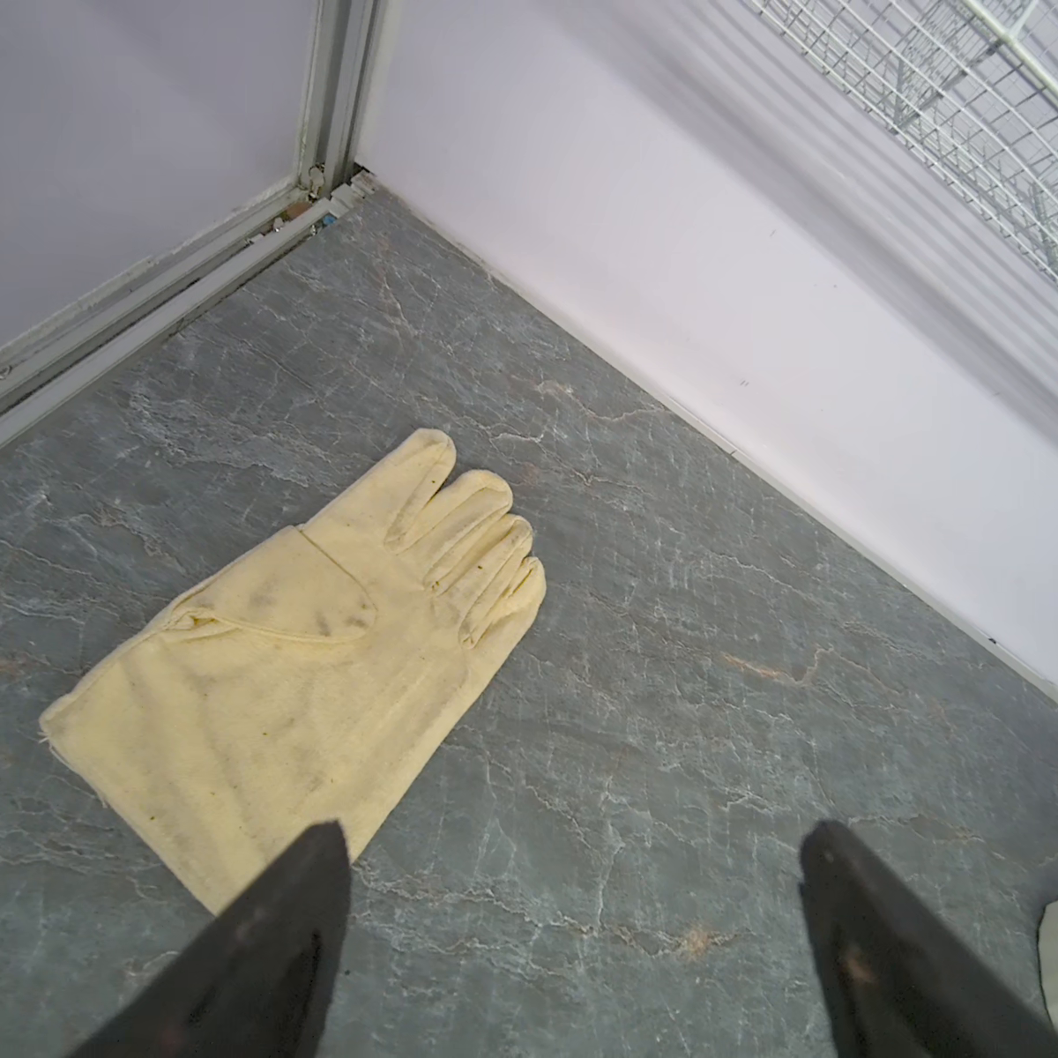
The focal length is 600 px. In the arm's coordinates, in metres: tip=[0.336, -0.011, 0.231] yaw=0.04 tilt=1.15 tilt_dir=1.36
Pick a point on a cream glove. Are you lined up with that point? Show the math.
Cream glove: at (295, 679)
Going straight down, the gripper lands at: (316, 927)
Error right in the image ≈ -0.032 m
Error up in the image ≈ 0.093 m
Image right, in the arm's axes = (cos(yaw), sin(yaw)) = (cos(0.04), sin(0.04)) = (0.999, 0.040)
Image up, in the arm's axes = (-sin(yaw), cos(yaw)) = (-0.040, 0.999)
Move = error right × image right + error up × image up = -0.032 × (0.999, 0.040) + 0.093 × (-0.040, 0.999) = (-0.036, 0.092) m
Goal = tip + move = (0.336, -0.011) + (-0.036, 0.092) = (0.300, 0.081) m
Distance to move = √((-0.036)² + 0.092²) = 0.099 m
Lined up (within 0.02 m)? 0.099 ≥ 0.02, so no
